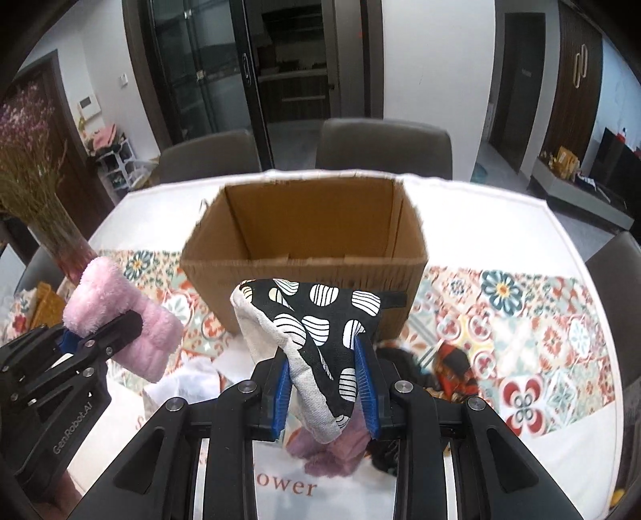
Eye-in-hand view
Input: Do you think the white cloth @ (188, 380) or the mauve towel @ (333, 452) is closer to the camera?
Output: the mauve towel
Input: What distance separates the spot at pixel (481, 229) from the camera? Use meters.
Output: around 0.43 meters
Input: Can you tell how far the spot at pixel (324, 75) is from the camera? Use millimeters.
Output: around 2363 millimeters
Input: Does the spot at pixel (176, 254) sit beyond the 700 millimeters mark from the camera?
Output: no
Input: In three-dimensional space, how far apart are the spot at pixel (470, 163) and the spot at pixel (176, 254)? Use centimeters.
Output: around 157 centimeters
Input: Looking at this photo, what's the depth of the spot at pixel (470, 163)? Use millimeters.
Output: around 1209 millimeters
